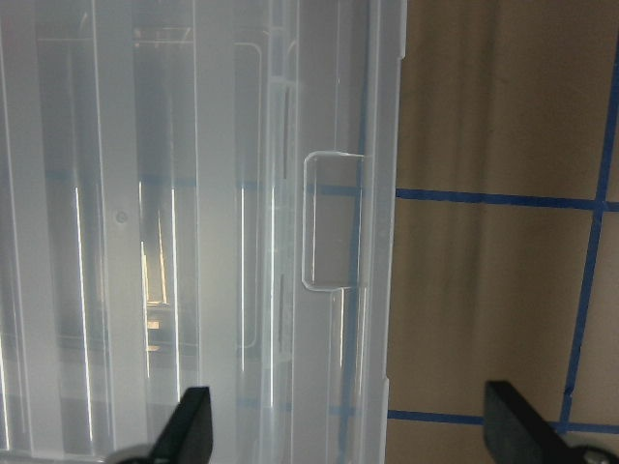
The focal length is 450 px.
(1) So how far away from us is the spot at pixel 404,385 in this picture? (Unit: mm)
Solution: 479
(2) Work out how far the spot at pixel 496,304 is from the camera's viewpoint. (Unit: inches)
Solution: 18.2
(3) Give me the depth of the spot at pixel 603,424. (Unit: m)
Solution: 0.475
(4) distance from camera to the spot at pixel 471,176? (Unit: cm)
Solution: 44.3
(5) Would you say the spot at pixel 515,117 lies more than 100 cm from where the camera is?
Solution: No.
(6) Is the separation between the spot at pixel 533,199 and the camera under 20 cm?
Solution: No.
